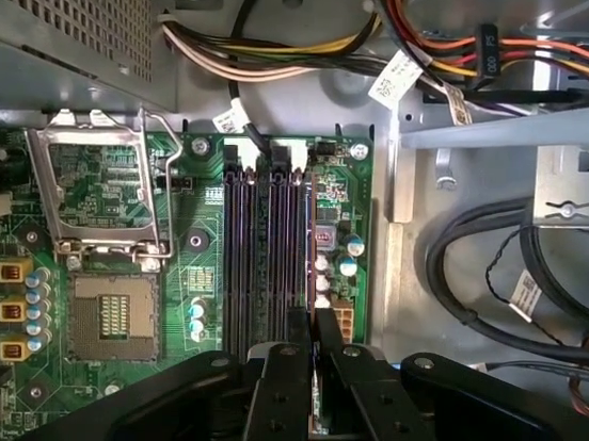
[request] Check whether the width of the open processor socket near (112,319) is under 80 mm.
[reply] Yes.
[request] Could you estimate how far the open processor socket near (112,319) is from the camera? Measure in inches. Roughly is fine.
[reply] About 8 in.
